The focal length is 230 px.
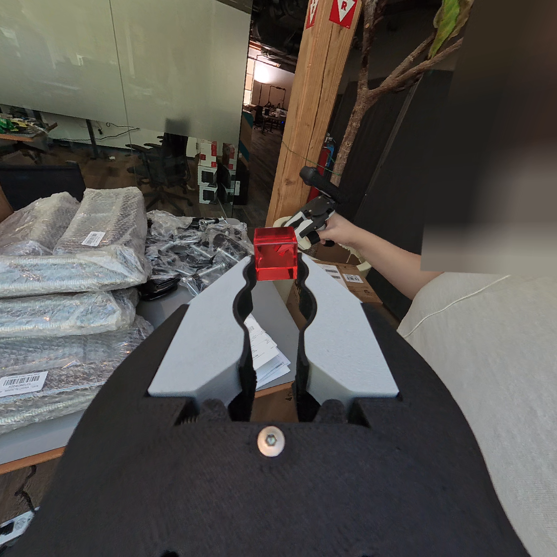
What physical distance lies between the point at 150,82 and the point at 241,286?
2570mm

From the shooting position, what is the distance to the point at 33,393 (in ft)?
1.062

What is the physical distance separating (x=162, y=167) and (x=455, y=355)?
285.7 cm

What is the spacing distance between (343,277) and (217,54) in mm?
2272

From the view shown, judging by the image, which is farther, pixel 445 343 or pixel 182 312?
pixel 445 343

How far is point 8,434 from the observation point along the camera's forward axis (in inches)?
13.07

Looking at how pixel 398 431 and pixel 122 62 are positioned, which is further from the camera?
pixel 122 62

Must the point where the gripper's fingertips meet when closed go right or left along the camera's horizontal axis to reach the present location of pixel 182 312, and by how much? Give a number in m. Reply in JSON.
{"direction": "left", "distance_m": 0.037}

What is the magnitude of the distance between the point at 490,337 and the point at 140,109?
2643 mm

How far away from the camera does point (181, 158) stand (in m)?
2.661

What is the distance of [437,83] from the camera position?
1655 mm

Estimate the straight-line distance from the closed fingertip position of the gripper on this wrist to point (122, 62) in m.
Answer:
2.545

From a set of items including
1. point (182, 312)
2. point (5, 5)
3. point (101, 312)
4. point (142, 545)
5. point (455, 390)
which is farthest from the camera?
point (5, 5)

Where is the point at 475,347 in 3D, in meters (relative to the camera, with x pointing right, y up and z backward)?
(0.188, -0.065, -0.222)

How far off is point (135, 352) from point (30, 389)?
0.410 meters

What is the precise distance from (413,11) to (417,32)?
1.450 ft

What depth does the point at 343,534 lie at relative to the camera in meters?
0.039

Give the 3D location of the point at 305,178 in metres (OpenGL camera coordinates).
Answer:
(0.055, 0.201, -0.468)

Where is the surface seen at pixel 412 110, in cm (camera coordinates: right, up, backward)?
(105.0, 132.1, -183.3)

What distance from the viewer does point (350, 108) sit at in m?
3.023

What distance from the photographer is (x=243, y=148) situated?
358.9 centimetres

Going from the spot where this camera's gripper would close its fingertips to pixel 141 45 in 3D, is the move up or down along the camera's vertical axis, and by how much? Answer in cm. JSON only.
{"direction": "up", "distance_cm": 171.0}

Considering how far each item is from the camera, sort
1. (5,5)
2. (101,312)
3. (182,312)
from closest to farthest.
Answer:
(182,312)
(101,312)
(5,5)

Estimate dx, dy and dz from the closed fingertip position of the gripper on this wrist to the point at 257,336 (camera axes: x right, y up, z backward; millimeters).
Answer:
(-46, -140, -353)

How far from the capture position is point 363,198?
2356 millimetres

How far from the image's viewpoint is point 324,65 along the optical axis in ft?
3.414

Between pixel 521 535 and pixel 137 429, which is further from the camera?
pixel 521 535
